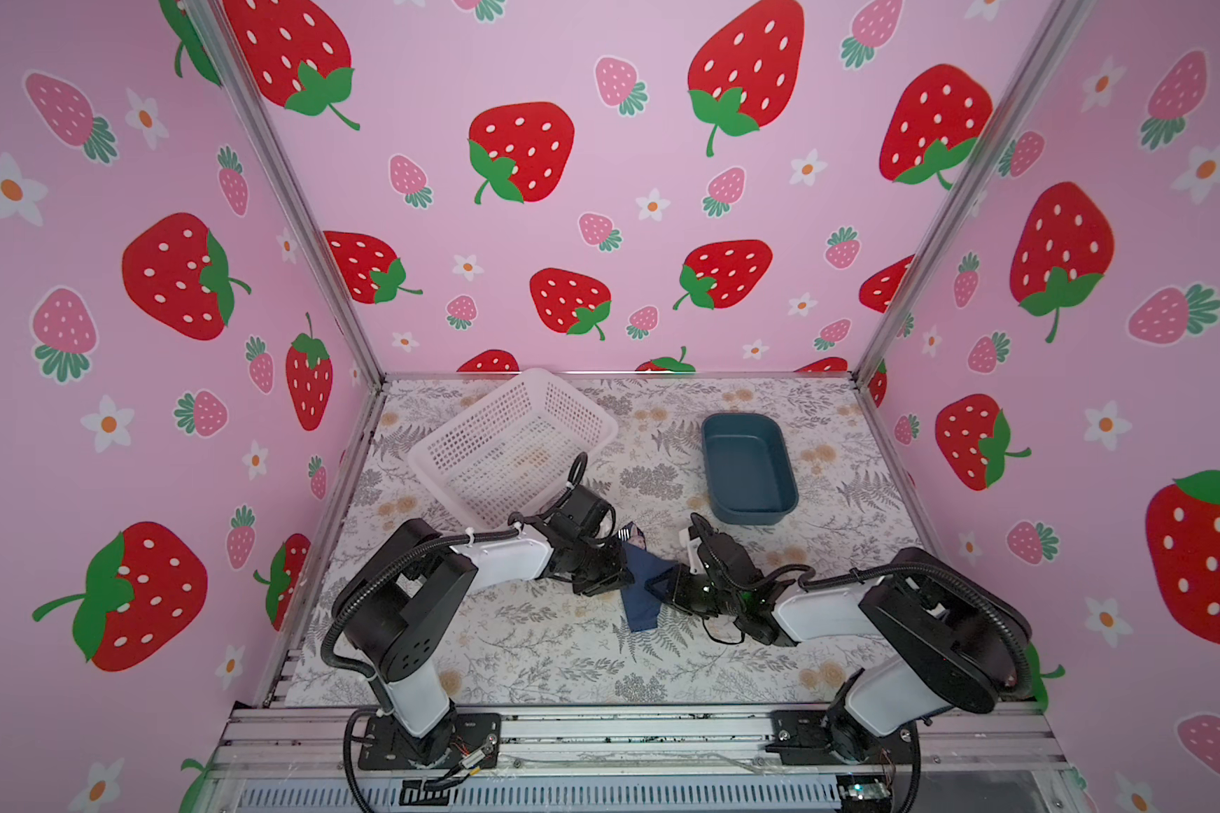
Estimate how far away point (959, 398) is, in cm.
95.1
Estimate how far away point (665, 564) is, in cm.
92.1
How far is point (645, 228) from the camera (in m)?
1.00
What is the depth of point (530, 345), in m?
1.21
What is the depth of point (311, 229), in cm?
95.6
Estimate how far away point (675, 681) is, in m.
0.81
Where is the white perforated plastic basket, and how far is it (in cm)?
(505, 457), 107.9 cm
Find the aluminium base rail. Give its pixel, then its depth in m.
(624, 737), 0.769 m
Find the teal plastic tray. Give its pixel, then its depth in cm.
(746, 459), 108.4 cm
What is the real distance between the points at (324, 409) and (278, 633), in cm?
42.9
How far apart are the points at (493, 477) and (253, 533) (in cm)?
41.7
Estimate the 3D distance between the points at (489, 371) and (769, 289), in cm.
67.3
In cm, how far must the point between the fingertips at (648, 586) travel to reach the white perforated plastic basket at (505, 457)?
39.8
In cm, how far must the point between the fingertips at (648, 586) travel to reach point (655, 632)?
7.8
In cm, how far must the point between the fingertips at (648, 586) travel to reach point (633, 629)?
7.9
